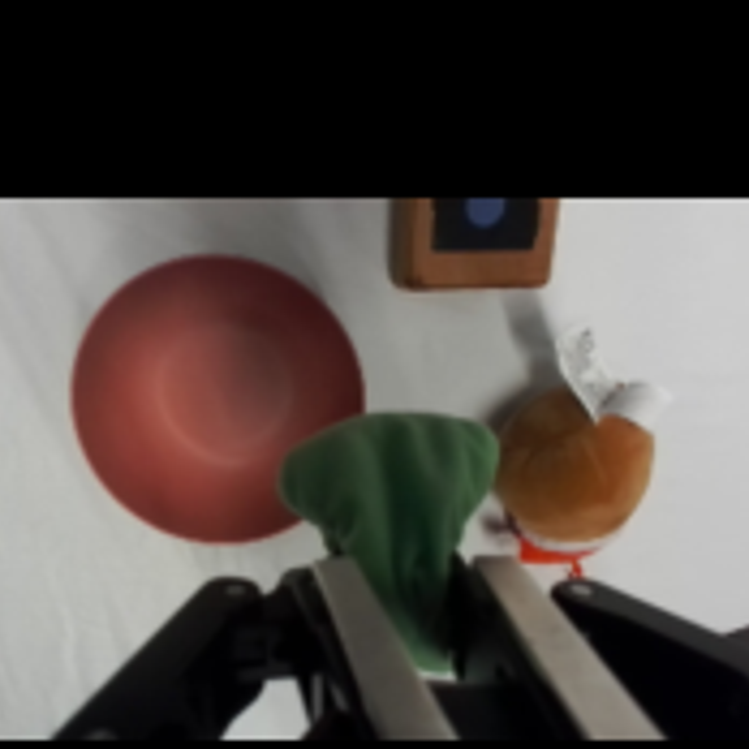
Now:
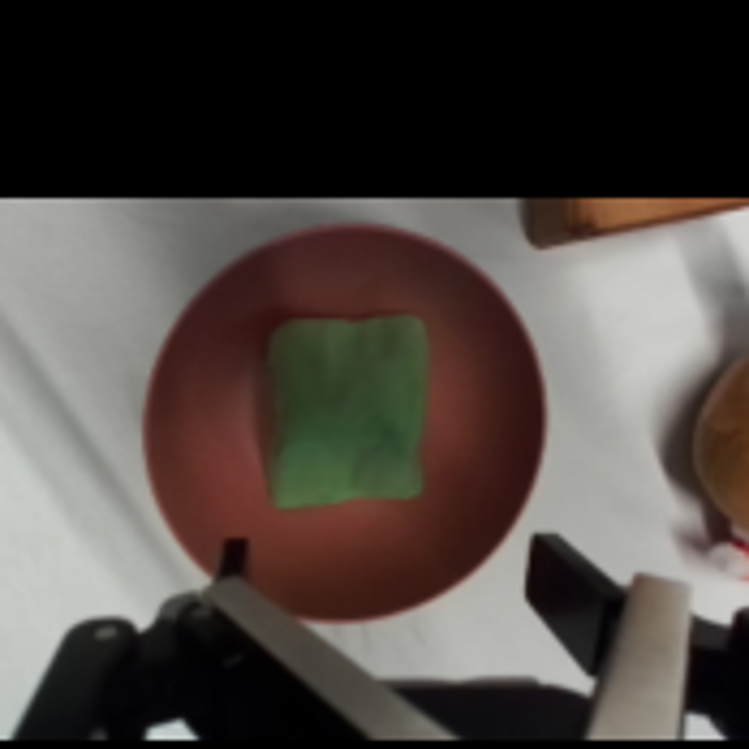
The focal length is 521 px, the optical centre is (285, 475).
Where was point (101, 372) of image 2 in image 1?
[53, 327]
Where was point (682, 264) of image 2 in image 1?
[504, 319]
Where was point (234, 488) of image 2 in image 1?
[146, 433]
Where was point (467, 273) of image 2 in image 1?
[319, 304]
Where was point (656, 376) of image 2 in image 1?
[478, 399]
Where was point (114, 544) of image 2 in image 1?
[49, 463]
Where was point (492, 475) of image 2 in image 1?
hidden
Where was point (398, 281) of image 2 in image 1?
[280, 299]
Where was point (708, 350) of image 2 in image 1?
[517, 386]
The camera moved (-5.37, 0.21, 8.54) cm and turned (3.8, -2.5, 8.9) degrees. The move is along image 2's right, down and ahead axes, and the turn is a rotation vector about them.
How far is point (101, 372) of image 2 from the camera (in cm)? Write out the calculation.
Match in image 1: (53, 327)
Lens distortion: small
Without the rotation = (53, 327) rotated by (-3.8, 2.5, -8.9) degrees = (66, 400)
Shift in x = 66 − 101 = -35 px
Pixels from centre = 66 − 285 = -219 px
Depth = (focal length × move right − pixels from centre × move ahead) / shift = (521 × (-5.37) − (-219) × 8.54) / (-35) = (-2797.77 − (-1870.26)) / (-35) = -927.51 / (-35) = 26.5 cm
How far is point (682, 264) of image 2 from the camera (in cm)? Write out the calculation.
Match in image 1: (504, 319)
Lens distortion: small
Without the rotation = (504, 319) rotated by (-3.8, 2.5, -8.9) degrees = (502, 320)
Shift in x = 502 − 682 = -180 px
Pixels from centre = 502 − 285 = 217 px
Depth = (focal length × move right − pixels from centre × move ahead) / shift = (521 × (-5.37) − 217 × 8.54) / (-180) = (-2797.77 − 1853.18) / (-180) = -4650.95 / (-180) = 25.8 cm
